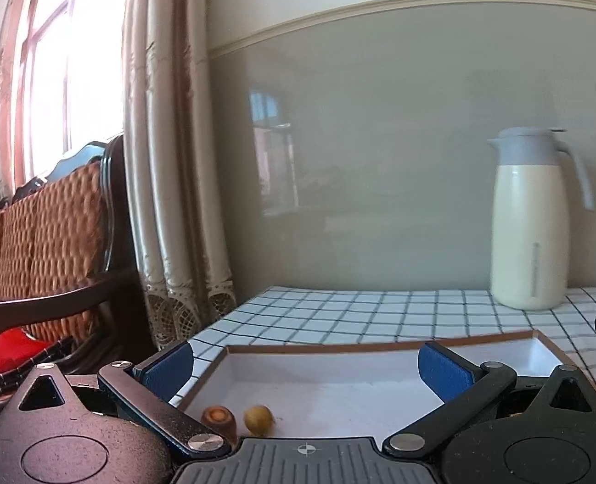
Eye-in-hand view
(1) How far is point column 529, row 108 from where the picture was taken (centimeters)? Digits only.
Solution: 46.8
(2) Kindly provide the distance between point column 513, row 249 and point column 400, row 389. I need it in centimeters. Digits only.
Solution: 28.1
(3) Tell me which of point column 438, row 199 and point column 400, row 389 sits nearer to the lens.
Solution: point column 400, row 389
